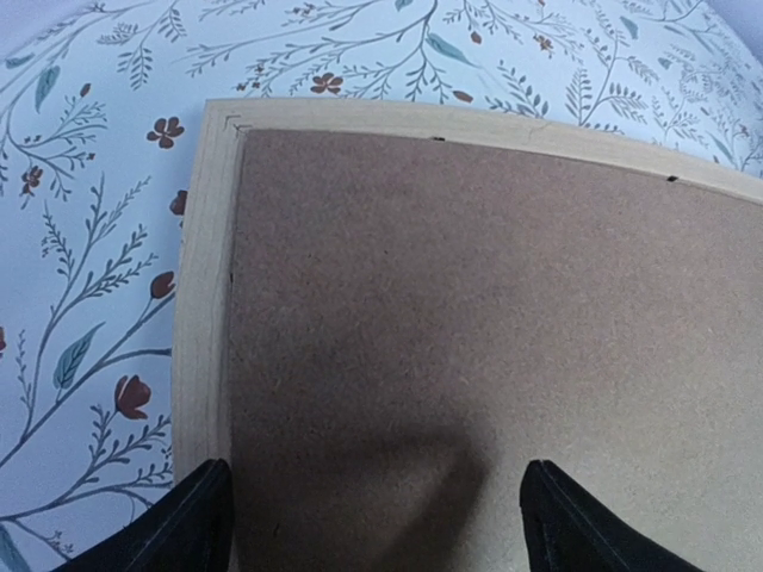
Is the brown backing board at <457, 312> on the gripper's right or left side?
right
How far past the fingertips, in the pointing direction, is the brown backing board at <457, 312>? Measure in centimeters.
4.4
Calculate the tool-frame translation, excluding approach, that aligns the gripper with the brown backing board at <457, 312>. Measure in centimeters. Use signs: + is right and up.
(2.4, 2.5)
